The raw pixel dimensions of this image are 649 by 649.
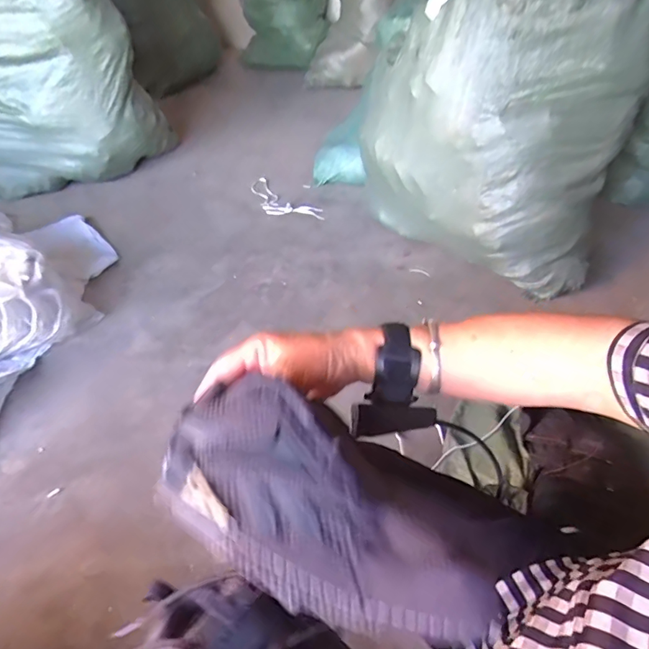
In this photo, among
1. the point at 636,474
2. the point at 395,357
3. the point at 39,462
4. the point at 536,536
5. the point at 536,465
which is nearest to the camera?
the point at 395,357

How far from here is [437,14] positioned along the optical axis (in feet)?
3.675

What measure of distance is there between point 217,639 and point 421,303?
45.74 inches

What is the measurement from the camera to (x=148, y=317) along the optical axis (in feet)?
4.437

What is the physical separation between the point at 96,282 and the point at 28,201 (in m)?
0.826

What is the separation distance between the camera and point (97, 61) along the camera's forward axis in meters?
1.698

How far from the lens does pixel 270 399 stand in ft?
0.940

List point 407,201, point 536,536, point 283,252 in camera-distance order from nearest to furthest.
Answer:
point 536,536 → point 407,201 → point 283,252

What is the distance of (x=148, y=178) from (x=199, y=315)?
43.72 inches

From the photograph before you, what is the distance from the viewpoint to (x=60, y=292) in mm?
1287

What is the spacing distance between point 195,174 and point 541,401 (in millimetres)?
2136

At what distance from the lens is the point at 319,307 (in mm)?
1359

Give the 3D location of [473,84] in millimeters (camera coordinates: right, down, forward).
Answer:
(378, -602, 1145)

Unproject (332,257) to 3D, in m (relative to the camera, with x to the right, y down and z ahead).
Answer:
(0.036, -0.244, 1.681)

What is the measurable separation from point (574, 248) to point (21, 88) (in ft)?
6.515

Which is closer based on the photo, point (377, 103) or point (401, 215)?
point (377, 103)

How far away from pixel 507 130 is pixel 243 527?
1303 millimetres

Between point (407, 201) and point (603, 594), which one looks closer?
point (603, 594)

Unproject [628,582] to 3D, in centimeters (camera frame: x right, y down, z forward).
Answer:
(16.8, 14.2, 23.8)

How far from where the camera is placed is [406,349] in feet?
1.204

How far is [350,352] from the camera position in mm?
367

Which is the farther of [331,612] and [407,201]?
[407,201]

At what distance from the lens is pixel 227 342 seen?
3.922 ft
